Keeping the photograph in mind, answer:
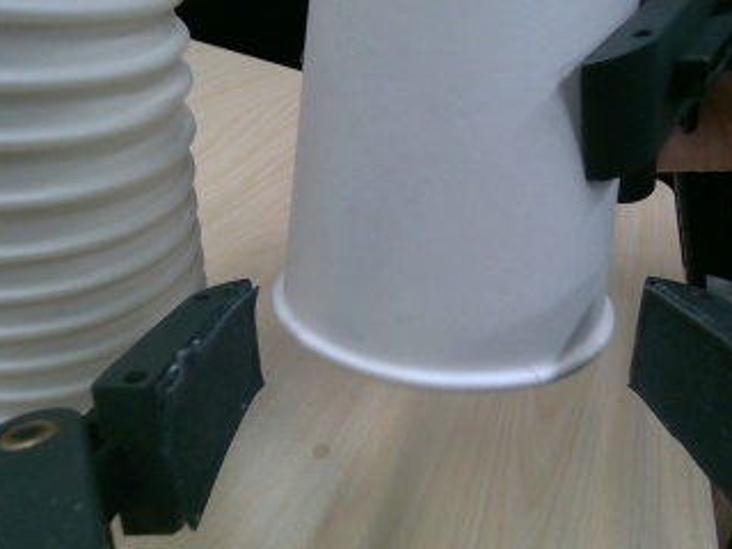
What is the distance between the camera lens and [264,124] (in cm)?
42.5

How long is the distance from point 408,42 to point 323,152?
2.6 centimetres

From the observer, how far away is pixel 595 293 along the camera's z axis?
3.62 inches

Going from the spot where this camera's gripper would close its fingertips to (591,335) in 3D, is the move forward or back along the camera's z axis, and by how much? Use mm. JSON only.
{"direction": "back", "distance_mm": 20}

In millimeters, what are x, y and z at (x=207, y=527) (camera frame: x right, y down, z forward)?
(-52, 84, 167)

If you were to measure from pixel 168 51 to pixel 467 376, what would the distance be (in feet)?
0.325

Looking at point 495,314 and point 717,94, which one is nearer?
point 495,314

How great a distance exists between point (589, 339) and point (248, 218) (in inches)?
9.94

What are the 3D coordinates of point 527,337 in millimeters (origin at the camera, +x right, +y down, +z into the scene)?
(31, 12, 95)

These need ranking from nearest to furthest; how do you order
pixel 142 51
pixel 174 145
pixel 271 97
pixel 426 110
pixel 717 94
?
1. pixel 426 110
2. pixel 142 51
3. pixel 174 145
4. pixel 717 94
5. pixel 271 97

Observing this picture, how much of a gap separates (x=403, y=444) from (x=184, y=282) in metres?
0.106

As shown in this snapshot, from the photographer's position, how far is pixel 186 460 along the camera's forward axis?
0.230 feet

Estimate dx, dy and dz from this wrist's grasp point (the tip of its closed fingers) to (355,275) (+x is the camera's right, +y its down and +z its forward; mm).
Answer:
(-19, -7, -16)

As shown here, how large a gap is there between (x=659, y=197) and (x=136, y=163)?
0.436m

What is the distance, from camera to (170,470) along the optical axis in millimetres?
67

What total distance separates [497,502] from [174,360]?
15.6cm

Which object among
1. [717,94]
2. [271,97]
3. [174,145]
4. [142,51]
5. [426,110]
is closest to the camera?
[426,110]

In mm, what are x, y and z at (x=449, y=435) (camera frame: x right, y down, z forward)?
(35, 67, 205)

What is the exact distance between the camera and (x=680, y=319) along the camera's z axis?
0.078m

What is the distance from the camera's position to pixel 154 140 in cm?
12.5

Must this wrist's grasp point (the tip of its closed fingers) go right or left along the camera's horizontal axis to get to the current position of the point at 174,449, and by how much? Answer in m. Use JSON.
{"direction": "left", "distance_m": 0.042}

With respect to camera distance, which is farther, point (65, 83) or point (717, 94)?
point (717, 94)

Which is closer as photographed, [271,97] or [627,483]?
[627,483]

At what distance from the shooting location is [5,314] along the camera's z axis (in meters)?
0.123

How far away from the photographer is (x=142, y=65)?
110mm

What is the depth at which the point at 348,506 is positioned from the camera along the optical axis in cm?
17.8

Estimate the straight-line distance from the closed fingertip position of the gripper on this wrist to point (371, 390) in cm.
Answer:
11.6
